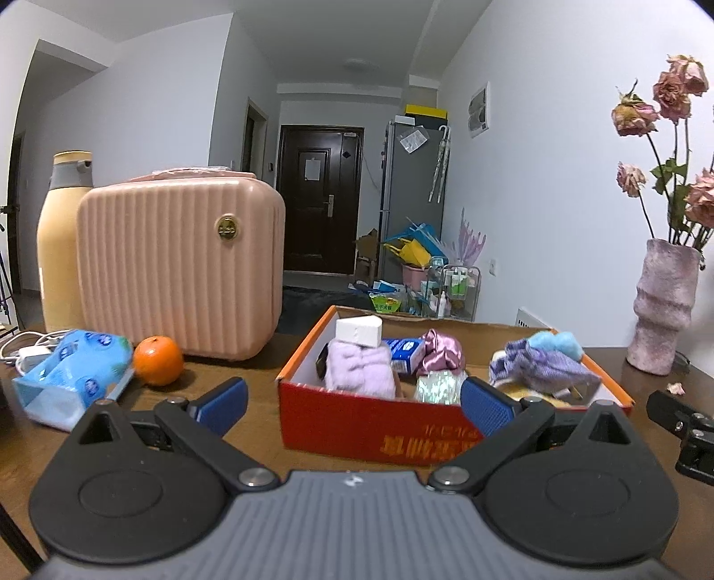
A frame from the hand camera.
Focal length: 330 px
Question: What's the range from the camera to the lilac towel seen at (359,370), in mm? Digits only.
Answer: 273

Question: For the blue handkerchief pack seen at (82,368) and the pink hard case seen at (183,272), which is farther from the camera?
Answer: pink hard case

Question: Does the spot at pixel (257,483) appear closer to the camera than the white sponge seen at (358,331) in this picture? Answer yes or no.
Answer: yes

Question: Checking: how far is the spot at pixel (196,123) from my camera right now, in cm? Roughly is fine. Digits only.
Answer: 215

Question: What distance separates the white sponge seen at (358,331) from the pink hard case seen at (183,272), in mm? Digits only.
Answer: 225

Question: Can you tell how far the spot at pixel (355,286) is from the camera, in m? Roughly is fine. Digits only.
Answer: 3.31

